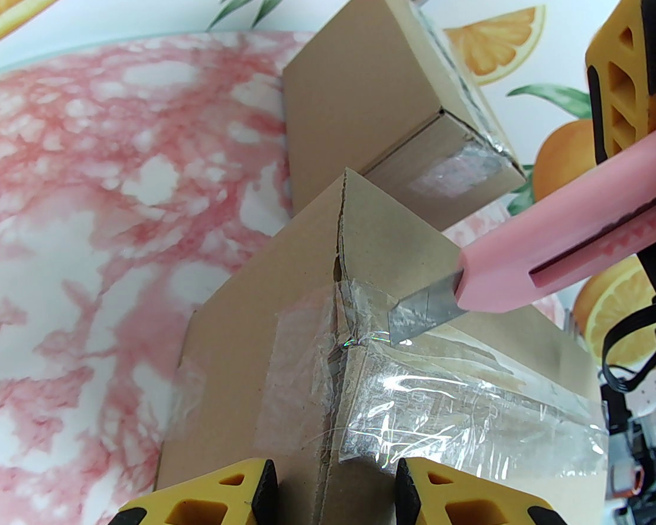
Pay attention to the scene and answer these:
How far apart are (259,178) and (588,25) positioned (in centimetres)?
67.8

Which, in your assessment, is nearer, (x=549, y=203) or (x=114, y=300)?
(x=549, y=203)

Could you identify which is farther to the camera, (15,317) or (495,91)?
(495,91)

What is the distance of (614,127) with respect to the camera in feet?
0.22

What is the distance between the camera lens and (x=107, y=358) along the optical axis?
0.20 meters

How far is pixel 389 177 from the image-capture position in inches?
11.34

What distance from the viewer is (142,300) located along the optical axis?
23.5cm

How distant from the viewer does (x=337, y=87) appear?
13.20 inches

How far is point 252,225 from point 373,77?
0.16m

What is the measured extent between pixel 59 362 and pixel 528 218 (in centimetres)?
23.4

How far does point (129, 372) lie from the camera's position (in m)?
0.21

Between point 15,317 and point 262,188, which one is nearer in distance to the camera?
point 15,317

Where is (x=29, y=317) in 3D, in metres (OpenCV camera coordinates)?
(-0.176, 0.030, 0.181)

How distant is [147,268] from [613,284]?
86.1cm

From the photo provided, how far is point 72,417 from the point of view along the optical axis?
0.574ft

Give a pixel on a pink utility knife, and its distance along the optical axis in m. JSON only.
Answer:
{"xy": [557, 252], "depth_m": 0.063}

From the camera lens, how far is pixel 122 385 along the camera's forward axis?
0.20 meters

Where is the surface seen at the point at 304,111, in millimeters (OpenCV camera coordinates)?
(-24, -149, 373)
